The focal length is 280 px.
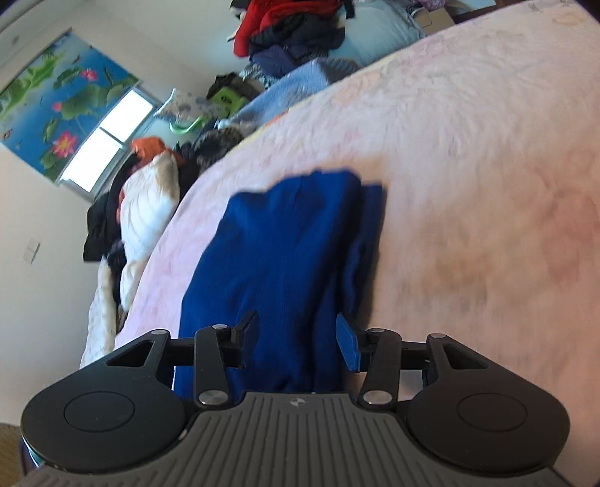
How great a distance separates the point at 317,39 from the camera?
3.804 ft

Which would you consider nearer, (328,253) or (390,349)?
(390,349)

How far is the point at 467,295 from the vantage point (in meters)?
0.147

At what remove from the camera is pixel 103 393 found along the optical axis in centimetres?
4.8

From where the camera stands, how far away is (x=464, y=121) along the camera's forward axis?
20.3 centimetres

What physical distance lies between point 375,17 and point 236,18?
1303 mm

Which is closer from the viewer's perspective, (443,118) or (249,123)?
(443,118)

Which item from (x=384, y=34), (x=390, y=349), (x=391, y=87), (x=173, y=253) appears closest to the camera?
(x=390, y=349)

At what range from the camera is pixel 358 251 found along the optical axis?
0.211 m

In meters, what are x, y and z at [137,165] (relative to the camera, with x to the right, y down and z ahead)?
(-0.589, -0.320, 0.881)

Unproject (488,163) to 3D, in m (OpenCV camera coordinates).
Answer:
(0.147, -0.067, 0.171)

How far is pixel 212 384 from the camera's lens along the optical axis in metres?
0.061

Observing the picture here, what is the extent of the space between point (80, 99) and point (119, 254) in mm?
1865

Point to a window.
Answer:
[109, 138]

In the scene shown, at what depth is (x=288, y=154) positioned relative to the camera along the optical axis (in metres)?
0.410

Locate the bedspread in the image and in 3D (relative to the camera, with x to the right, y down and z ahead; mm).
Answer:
[468, 168], at (135, -65, 183)

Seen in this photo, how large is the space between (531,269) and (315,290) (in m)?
0.147

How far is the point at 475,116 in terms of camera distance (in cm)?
19.6

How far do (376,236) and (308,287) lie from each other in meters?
0.071
